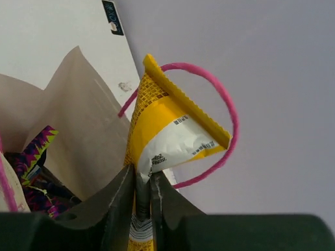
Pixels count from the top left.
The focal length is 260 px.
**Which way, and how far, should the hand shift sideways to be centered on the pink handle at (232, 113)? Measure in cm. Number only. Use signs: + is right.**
+14.0

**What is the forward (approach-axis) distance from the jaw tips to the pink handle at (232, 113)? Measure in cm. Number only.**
23.0

